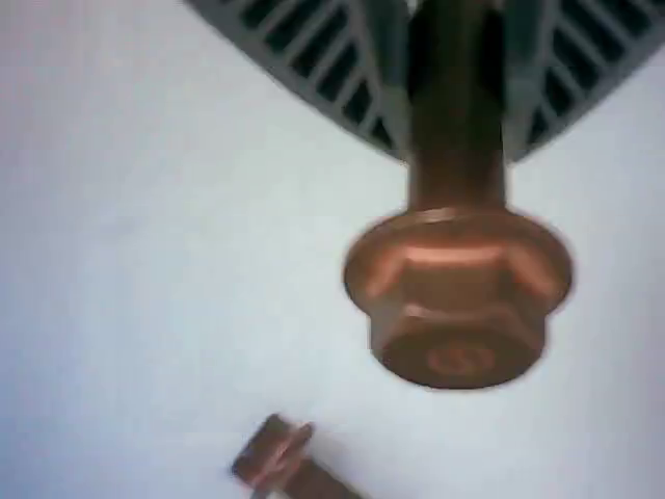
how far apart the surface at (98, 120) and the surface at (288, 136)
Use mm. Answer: 103
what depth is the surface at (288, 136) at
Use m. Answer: 0.236
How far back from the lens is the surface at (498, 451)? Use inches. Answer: 9.2
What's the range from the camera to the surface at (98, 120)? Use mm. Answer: 248
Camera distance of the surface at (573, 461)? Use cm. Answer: 22.8
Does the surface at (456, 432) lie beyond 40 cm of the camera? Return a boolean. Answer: false
